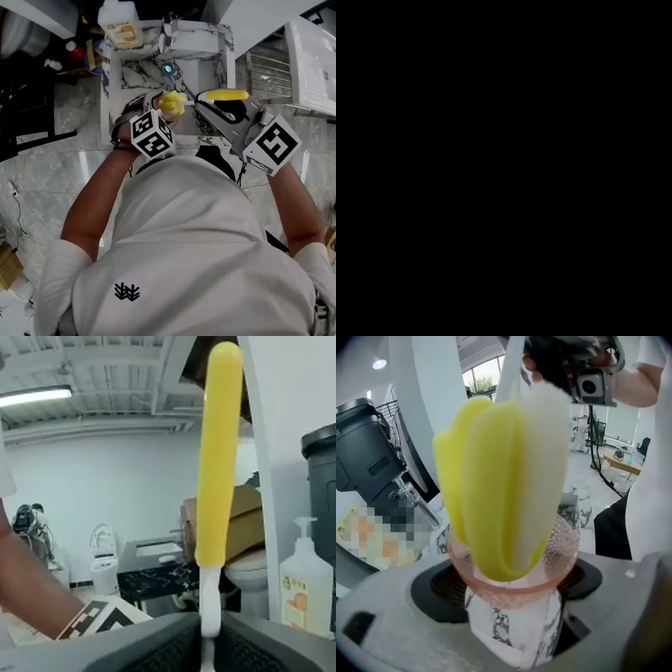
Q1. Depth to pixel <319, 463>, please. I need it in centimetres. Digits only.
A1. 56

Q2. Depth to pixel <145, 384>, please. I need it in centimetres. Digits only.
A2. 271

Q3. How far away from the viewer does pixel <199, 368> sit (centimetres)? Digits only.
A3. 215

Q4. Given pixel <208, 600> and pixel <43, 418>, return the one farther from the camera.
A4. pixel <43, 418>

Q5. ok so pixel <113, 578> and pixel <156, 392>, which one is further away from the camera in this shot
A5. pixel <113, 578>

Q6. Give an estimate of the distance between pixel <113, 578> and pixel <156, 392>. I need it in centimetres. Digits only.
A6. 271

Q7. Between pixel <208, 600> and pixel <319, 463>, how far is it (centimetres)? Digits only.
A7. 71

